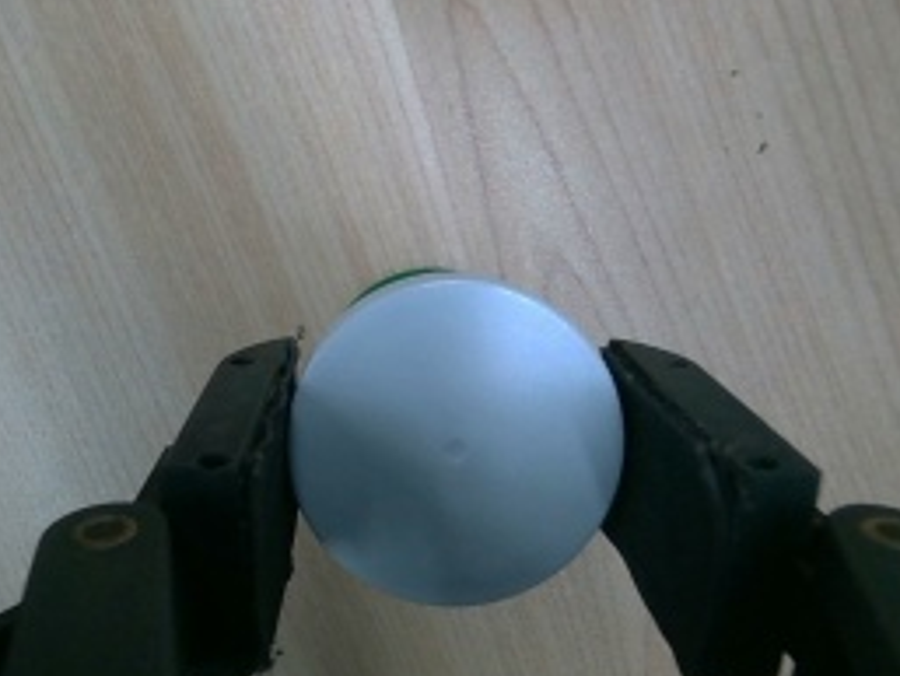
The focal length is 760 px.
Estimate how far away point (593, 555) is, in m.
0.15
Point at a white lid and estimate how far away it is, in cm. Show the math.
Position in the image: (453, 408)
Edges: (307, 368), (604, 516)
Apparent size = sqrt((604 - 307)^2 + (516 - 368)^2) = 332 px
Actual size: about 3.8 cm
Depth = focal length * actual size / apparent size = 760 * 3.8 / 332 = 8.7 cm
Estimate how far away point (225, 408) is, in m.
0.08
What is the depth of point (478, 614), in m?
0.15
